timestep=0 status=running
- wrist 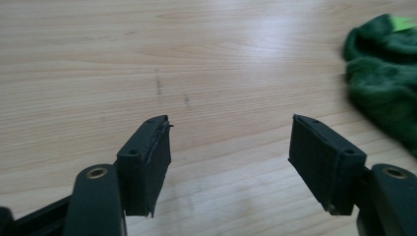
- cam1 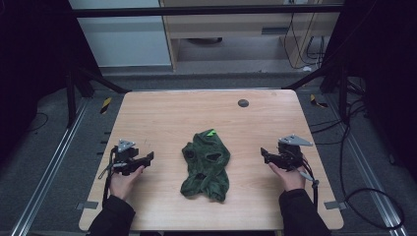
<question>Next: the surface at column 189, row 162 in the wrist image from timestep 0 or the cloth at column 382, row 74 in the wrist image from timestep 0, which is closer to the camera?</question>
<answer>In the comparison between the surface at column 189, row 162 in the wrist image from timestep 0 and the cloth at column 382, row 74 in the wrist image from timestep 0, the closer to the camera is the surface at column 189, row 162 in the wrist image from timestep 0.</answer>
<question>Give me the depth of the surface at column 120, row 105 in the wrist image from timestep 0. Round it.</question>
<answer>The surface at column 120, row 105 in the wrist image from timestep 0 sits 16 cm from the camera.</answer>
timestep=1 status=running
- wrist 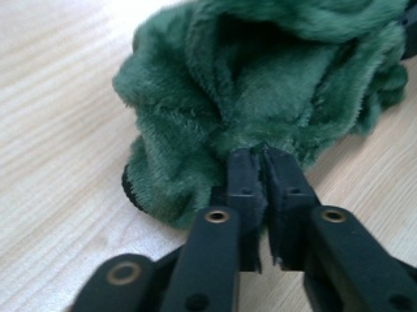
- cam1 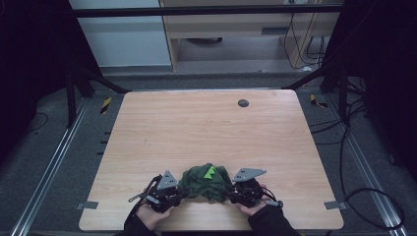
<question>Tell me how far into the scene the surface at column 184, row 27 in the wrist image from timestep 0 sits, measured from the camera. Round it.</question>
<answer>The surface at column 184, row 27 in the wrist image from timestep 0 is at a depth of 23 cm.</answer>
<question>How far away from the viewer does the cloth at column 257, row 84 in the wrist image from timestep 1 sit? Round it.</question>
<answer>The distance between the camera and the cloth at column 257, row 84 in the wrist image from timestep 1 comes out to 12 cm.</answer>
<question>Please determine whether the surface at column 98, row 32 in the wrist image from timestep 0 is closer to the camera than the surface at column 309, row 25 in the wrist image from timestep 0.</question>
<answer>Yes.</answer>
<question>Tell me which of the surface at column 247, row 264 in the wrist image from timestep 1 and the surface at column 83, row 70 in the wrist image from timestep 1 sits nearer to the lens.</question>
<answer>Of the surface at column 247, row 264 in the wrist image from timestep 1 and the surface at column 83, row 70 in the wrist image from timestep 1, the camera is closer to the surface at column 247, row 264 in the wrist image from timestep 1.</answer>
